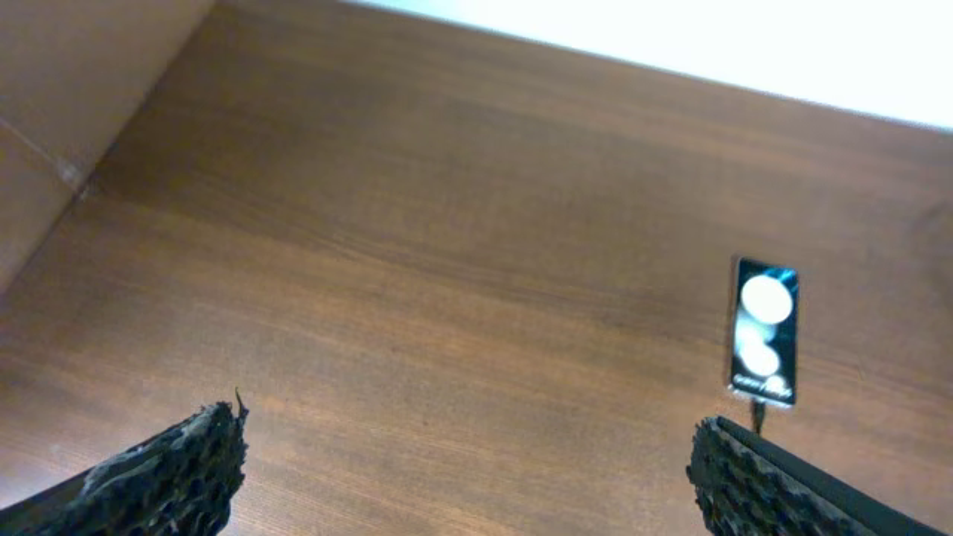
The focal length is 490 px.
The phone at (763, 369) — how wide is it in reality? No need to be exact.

7 cm

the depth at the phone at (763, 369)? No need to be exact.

52 cm

